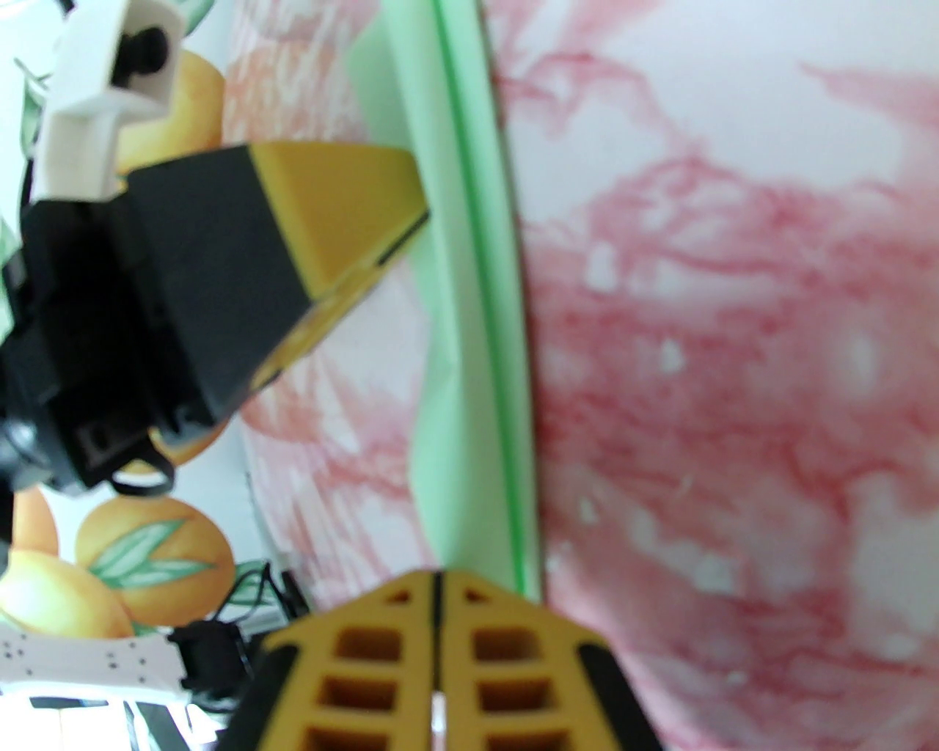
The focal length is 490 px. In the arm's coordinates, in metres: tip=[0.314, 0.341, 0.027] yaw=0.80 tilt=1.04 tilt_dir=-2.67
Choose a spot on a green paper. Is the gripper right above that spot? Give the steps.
Green paper: pixel (419, 69)
Where the gripper would land: (530, 568)
Gap right in the picture ~ -0.029 m
Gap up in the picture ~ 0.112 m
Picture right, in the arm's axes = (cos(yaw), sin(yaw)) = (cos(0.80), sin(0.80)) = (0.697, 0.717)
Picture up, in the arm's axes = (-sin(yaw), cos(yaw)) = (-0.717, 0.697)
Move = gap right * picture right + gap up * picture up = -0.029 * (0.697, 0.717) + 0.112 * (-0.717, 0.697) = (-0.101, 0.057) m
Target = tip + move = (0.314, 0.341) + (-0.101, 0.057) = (0.213, 0.398) m
Distance to move = sqrt((-0.101)**2 + 0.057**2) = 0.116 m
Lined up (within 0.02 m)? 0.116 >= 0.02, so no
